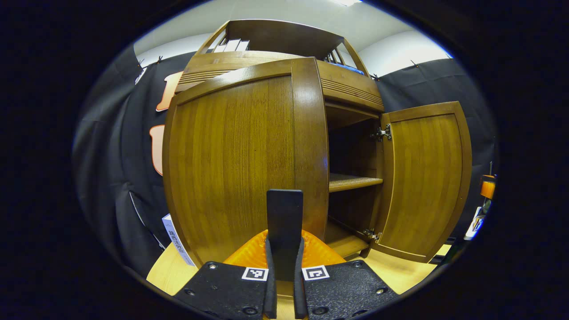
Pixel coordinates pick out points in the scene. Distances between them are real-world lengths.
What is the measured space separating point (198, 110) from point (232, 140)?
0.297 ft

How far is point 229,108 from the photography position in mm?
169

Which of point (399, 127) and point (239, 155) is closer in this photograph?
point (239, 155)

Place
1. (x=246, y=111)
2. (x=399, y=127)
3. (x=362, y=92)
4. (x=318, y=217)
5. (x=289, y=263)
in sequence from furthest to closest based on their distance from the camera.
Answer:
(x=362, y=92) → (x=399, y=127) → (x=246, y=111) → (x=318, y=217) → (x=289, y=263)

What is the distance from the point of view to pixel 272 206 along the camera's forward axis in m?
0.108

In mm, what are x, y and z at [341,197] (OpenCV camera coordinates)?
(249, 171, 566)

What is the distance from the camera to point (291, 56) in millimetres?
263

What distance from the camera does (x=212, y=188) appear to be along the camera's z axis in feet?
0.578

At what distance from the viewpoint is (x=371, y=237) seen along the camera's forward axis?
13.47 inches

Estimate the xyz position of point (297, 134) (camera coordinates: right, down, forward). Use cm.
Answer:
(1.5, -3.4, 15.0)

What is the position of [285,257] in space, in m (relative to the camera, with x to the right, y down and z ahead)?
(0.002, 0.096, 0.100)

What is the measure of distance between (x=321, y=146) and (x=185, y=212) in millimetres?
243

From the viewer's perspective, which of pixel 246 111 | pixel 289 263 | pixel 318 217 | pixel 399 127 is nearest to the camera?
pixel 289 263

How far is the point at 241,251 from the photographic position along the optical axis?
8.7cm

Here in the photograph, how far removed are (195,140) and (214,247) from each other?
20.2 centimetres

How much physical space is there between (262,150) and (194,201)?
0.476 ft

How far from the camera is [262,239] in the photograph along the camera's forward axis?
10.9 cm

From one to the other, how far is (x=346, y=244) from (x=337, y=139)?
0.482 meters

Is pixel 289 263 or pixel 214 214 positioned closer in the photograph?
pixel 289 263

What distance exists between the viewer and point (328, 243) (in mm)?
426

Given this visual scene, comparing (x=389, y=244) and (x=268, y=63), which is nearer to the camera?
(x=268, y=63)

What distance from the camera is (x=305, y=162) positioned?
0.483 ft

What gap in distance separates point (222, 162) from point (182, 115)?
131 millimetres
